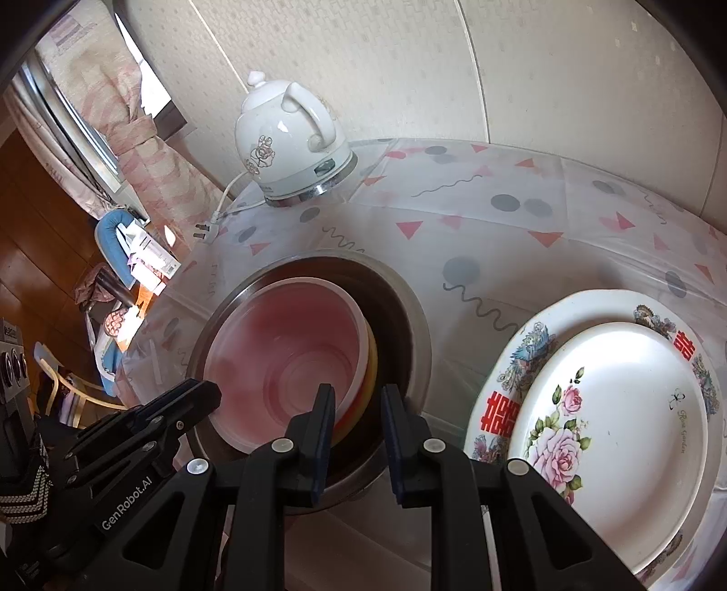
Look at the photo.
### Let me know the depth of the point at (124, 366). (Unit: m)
0.300

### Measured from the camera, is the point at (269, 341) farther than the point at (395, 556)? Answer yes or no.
yes

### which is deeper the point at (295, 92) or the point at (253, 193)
point at (253, 193)

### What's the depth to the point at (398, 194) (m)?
0.292

